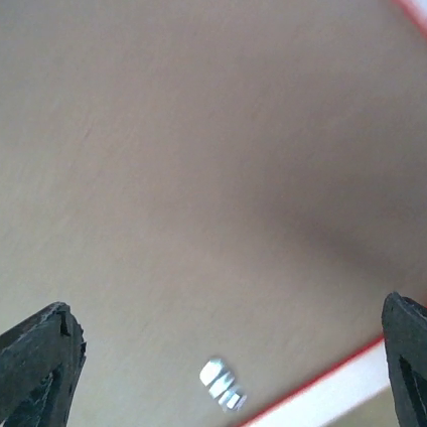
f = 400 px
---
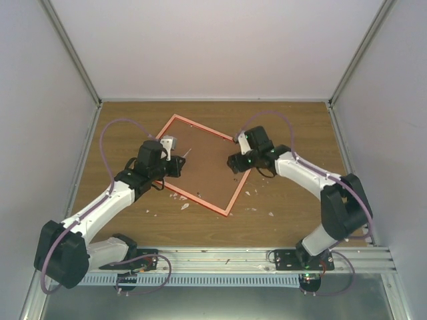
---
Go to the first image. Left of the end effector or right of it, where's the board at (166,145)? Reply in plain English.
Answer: To line up with the board at (166,145), the gripper must shift left.
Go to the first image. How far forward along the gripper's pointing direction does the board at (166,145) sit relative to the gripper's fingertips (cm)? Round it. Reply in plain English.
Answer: The board at (166,145) lies ahead of the gripper tips, along the gripper axis, by 11 cm.
